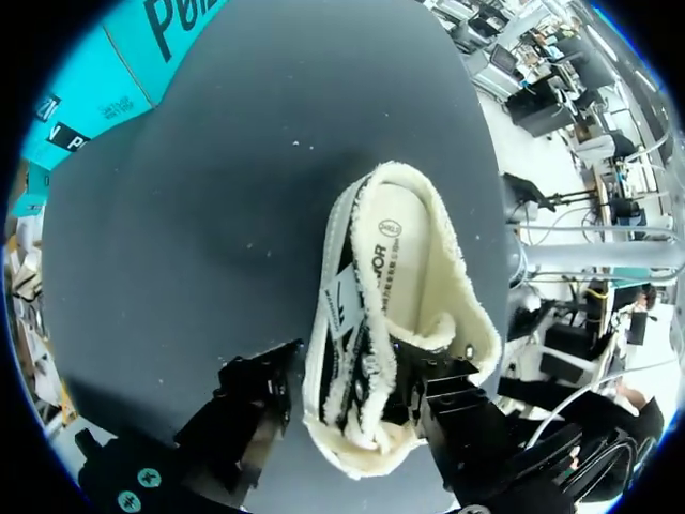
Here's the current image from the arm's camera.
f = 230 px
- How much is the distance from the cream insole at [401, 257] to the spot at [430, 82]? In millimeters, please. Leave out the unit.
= 256
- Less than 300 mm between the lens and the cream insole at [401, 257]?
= yes
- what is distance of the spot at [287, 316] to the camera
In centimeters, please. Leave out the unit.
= 17
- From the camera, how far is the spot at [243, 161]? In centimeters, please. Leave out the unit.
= 16
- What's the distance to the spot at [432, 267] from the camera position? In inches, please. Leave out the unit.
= 6
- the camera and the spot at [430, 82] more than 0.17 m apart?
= yes
